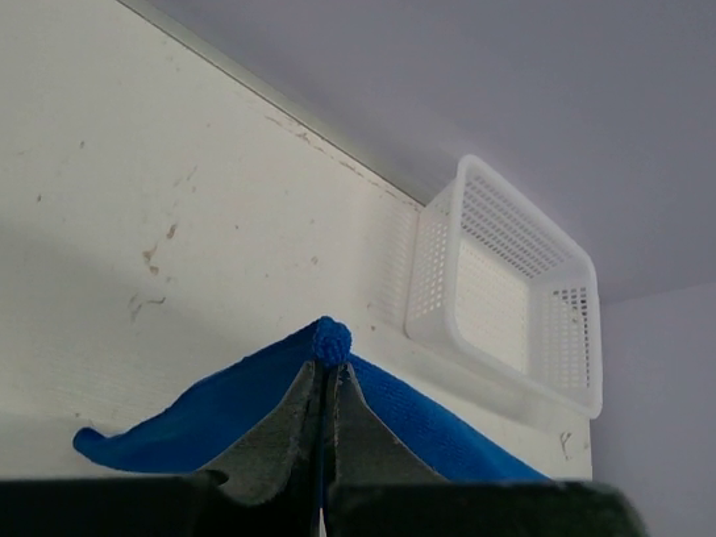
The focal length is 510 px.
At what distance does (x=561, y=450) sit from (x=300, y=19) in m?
0.729

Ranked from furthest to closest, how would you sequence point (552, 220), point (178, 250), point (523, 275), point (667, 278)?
point (667, 278) → point (523, 275) → point (552, 220) → point (178, 250)

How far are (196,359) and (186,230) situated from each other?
12.0 centimetres

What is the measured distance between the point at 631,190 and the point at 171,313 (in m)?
0.606

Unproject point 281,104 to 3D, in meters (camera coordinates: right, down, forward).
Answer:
(-0.089, -0.190, 0.598)

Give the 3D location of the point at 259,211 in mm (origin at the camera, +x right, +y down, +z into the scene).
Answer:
(-103, -60, 540)

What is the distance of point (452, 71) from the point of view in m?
0.558

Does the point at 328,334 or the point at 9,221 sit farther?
the point at 9,221

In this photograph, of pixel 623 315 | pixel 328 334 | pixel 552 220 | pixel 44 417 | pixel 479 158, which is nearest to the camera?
pixel 328 334

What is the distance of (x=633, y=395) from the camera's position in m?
0.915

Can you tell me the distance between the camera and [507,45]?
1.704 feet

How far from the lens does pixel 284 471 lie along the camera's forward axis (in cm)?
7.1

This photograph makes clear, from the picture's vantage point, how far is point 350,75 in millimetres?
582

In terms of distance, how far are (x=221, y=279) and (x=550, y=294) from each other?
0.563 metres

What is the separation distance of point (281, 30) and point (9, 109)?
0.268 meters

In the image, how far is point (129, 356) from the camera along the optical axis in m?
0.414

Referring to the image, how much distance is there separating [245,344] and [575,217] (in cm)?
53.8

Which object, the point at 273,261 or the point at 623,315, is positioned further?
the point at 623,315

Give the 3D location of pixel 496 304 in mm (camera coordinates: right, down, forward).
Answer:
(213, 56, 787)

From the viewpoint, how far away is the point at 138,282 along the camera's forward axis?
0.435 metres

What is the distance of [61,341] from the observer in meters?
0.384

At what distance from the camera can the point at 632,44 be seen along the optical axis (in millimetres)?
497

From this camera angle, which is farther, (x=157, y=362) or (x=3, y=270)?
(x=157, y=362)
